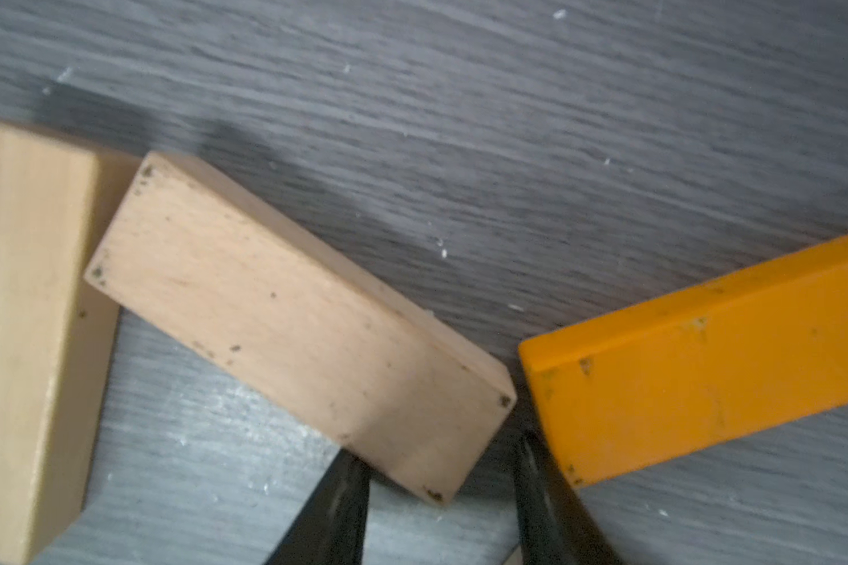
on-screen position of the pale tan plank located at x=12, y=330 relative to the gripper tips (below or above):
Above.
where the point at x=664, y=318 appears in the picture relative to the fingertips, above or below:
Above.
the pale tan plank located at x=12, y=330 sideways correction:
Left by 9.2 cm.
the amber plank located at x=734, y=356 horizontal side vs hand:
Right.
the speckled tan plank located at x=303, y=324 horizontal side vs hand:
Left.
